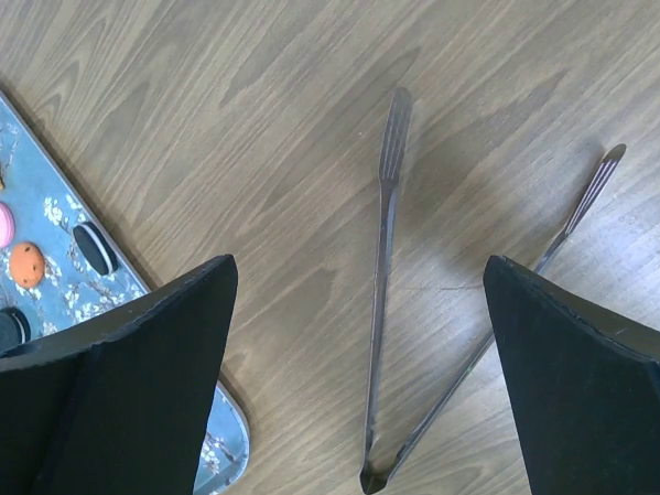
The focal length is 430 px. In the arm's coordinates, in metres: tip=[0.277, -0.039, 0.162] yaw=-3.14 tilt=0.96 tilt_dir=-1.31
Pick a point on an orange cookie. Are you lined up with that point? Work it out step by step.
Orange cookie: at (25, 258)
Where the gripper would land if lowered vertically: (421, 300)
Error right in the picture ≈ -0.345 m
Error up in the picture ≈ 0.033 m
Picture right, in the arm's axes = (cos(yaw), sin(yaw)) = (cos(-3.14), sin(-3.14)) = (-1.000, -0.002)
Picture up, in the arm's axes = (-sin(yaw), cos(yaw)) = (0.002, -1.000)
Move = error right × picture right + error up × picture up = -0.345 × (-1.000, -0.002) + 0.033 × (0.002, -1.000) = (0.345, -0.032) m
Goal = tip + move = (0.277, -0.039) + (0.345, -0.032) = (0.622, -0.071) m
Length of the move = √(0.345² + (-0.032)²) = 0.346 m
Lined up (within 0.02 m)? 0.346 ≥ 0.02, so no
